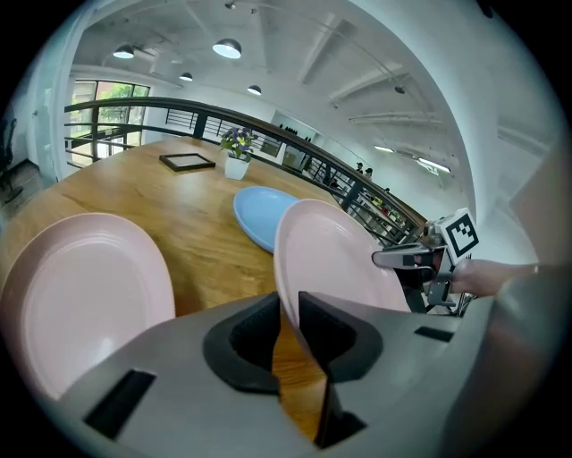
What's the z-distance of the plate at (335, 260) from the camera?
0.17 m
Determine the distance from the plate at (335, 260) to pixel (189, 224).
0.23 m
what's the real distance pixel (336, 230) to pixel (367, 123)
6.83 m
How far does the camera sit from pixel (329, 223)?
0.20 m
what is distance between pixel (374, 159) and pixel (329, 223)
7.86 m
